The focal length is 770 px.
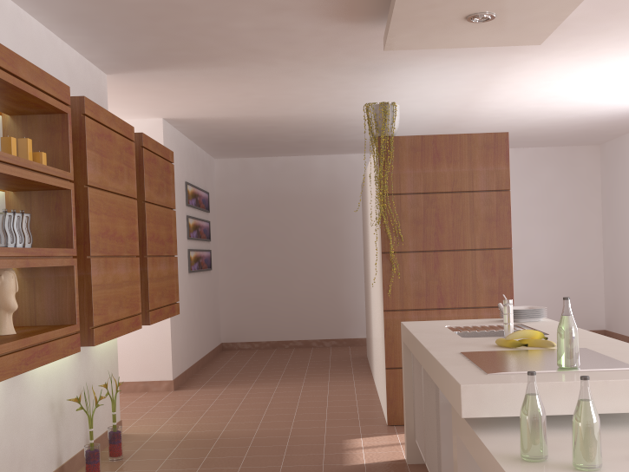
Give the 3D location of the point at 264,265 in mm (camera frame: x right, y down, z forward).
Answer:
(-656, 393, 10049)

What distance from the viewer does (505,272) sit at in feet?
17.3

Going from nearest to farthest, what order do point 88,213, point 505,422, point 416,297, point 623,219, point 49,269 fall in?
1. point 505,422
2. point 49,269
3. point 88,213
4. point 416,297
5. point 623,219

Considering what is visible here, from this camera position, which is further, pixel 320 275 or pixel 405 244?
pixel 320 275

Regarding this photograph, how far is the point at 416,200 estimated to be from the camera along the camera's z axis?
530 cm

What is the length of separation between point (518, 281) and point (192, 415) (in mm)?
5463

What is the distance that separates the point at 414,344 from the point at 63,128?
1.89 metres

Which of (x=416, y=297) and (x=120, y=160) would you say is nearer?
(x=120, y=160)

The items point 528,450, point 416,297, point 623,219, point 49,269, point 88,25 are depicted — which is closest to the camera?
point 528,450

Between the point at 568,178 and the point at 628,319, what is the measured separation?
201 cm

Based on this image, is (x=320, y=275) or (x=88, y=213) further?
(x=320, y=275)

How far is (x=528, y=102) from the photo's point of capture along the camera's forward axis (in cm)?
691

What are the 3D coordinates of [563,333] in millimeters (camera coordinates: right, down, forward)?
(808, 317, 2471)

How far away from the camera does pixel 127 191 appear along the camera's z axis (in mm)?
4405

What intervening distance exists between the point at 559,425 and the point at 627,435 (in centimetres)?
22

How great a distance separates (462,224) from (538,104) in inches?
90.1

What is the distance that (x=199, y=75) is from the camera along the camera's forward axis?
5.49m

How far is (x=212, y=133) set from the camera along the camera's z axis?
8026mm

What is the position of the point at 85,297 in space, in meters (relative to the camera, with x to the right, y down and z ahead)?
(-1.10, 0.29, 3.71)

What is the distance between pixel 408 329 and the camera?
398cm

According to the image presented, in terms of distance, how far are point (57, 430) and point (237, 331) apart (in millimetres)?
5886

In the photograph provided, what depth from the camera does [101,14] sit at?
4.09 metres

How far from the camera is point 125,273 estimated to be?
4.29 meters
